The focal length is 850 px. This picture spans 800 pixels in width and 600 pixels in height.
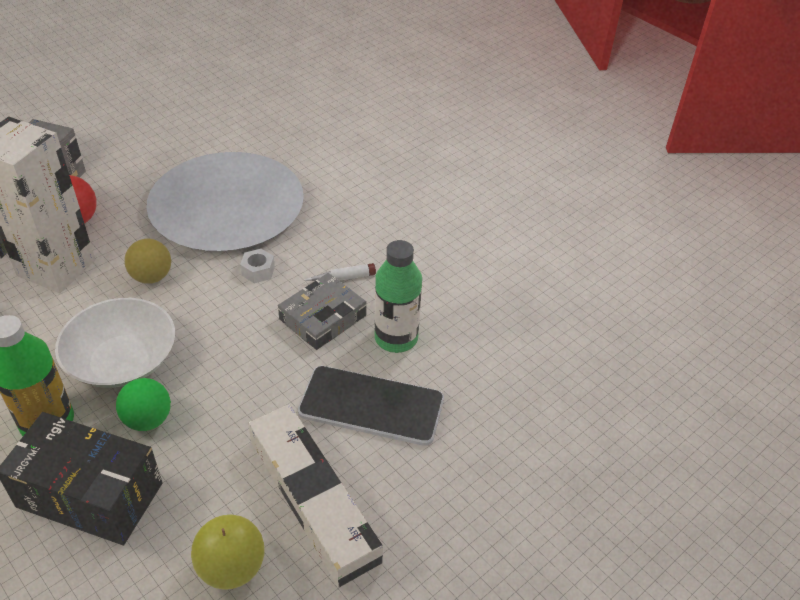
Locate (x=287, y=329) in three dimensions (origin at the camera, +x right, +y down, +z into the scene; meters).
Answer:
(-0.137, 0.036, 1.041)

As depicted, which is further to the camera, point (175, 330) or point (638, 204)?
point (638, 204)

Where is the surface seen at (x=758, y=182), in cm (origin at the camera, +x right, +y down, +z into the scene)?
(53.4, -17.5, 127.4)

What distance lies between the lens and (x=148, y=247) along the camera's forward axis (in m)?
1.052

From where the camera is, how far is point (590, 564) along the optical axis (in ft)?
2.754

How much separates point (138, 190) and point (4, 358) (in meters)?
0.436

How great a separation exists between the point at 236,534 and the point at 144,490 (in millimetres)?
126

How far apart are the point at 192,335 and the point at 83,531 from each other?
0.269 meters

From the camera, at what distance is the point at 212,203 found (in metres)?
1.194

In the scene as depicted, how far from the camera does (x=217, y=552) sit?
77.2 centimetres

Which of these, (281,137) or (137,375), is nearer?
(137,375)

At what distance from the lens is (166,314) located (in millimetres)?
1002

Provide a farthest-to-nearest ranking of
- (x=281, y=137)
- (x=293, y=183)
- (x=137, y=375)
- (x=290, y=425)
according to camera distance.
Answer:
(x=281, y=137) > (x=293, y=183) > (x=137, y=375) > (x=290, y=425)

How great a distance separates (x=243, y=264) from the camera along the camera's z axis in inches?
42.83

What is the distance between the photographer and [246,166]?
48.99 inches

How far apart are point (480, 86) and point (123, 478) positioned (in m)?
0.906

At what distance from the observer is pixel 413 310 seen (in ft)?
3.205
